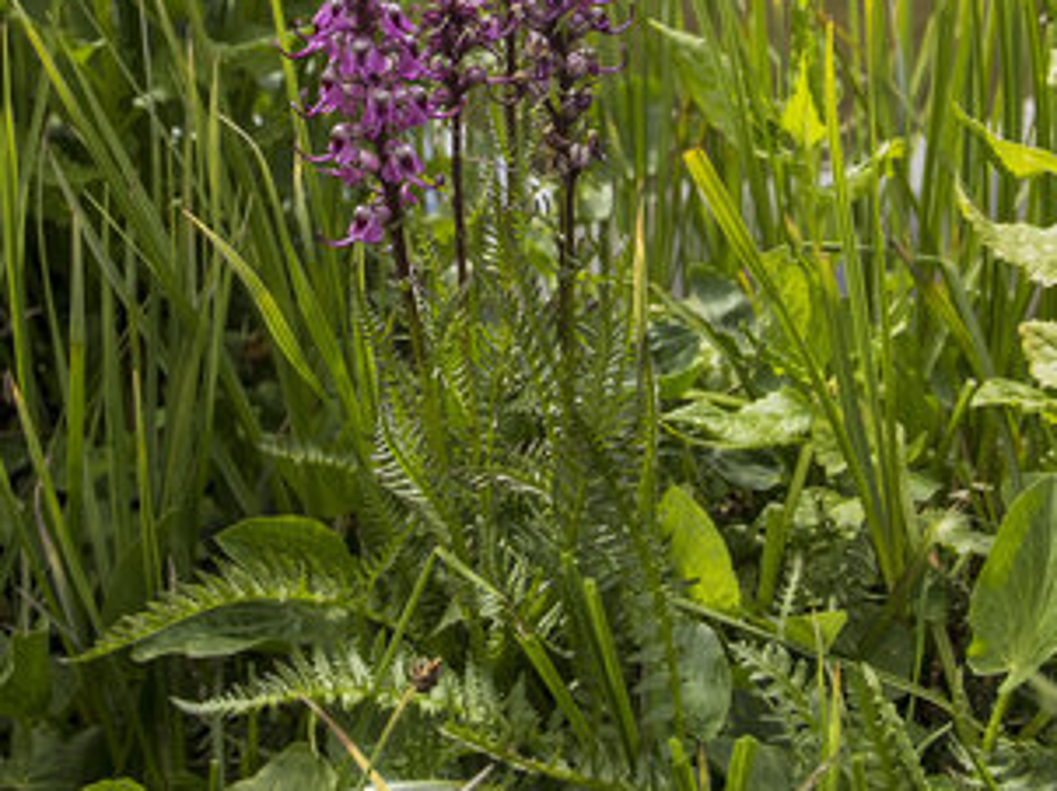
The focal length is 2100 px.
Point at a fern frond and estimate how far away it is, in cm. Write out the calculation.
Position in the image: (236, 600)
Opposite edges: (89, 649), (355, 582)
Size in the image = √((355 − 89)² + (649 − 582)²) = 274 px
Physical size ≈ 7.4 cm
Distance = focal length × physical size ÷ size in the image = 2100 × 7.4 ÷ 274 = 56.7 cm
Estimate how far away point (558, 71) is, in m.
0.576
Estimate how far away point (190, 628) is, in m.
0.576
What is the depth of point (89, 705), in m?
0.596
